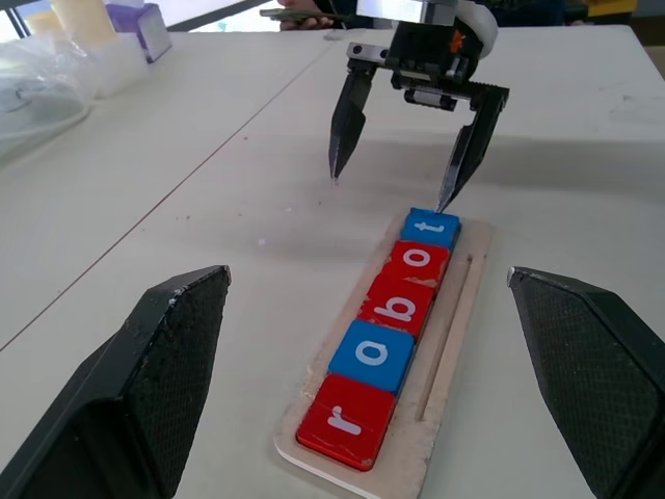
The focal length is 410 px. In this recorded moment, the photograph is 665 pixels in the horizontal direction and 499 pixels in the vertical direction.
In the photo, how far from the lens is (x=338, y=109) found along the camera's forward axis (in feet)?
0.917

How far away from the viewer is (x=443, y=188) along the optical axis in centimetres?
25.1

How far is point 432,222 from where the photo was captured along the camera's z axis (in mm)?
253

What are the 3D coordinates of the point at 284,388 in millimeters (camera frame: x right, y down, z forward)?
(-21, 61, 190)

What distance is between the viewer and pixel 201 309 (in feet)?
0.273

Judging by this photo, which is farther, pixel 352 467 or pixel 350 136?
pixel 350 136

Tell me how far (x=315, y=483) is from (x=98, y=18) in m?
0.568

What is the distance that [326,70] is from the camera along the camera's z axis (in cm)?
51.8

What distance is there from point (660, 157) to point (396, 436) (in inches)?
11.77

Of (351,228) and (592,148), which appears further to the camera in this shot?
(592,148)

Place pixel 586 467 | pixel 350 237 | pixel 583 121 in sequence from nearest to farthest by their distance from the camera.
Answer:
pixel 586 467, pixel 350 237, pixel 583 121

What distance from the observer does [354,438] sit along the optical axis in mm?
160

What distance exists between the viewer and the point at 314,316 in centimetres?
22.1

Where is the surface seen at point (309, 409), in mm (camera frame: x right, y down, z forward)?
(-9, 64, 171)

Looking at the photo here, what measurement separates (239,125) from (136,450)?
39.4 cm

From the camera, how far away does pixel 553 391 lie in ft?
0.271

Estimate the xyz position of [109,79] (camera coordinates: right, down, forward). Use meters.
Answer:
(-0.275, -0.220, 0.507)

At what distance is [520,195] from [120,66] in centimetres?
50.1

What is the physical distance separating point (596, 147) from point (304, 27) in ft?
1.951

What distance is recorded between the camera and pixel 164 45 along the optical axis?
644mm

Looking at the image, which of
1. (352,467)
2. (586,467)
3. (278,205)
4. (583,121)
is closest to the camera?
(586,467)

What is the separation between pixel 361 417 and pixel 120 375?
0.125 metres

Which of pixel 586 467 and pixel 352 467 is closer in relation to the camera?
pixel 586 467
